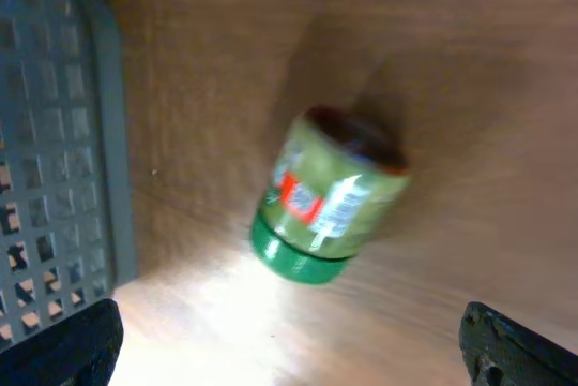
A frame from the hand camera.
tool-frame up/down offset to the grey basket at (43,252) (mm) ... down by 117
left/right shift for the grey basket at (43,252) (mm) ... left by 235
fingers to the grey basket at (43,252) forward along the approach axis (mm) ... 200
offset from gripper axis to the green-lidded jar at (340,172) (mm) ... right by 25, up by 10
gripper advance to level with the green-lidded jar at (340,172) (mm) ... 86
